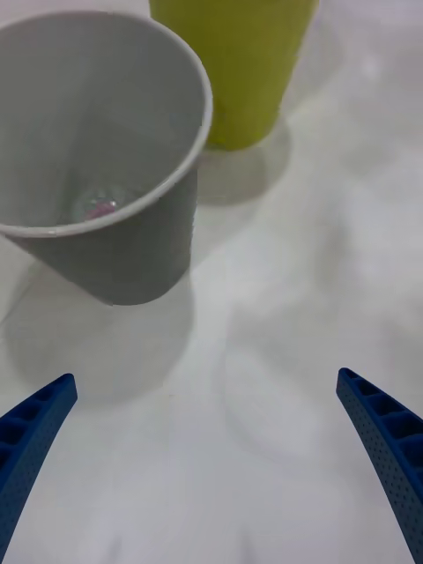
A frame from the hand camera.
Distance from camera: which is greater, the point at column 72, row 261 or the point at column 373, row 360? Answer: The point at column 373, row 360.
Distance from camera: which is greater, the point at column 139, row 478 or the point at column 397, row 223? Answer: The point at column 397, row 223.
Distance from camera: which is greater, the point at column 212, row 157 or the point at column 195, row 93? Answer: The point at column 212, row 157.
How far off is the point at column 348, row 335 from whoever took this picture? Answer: Roughly 16.2 inches.
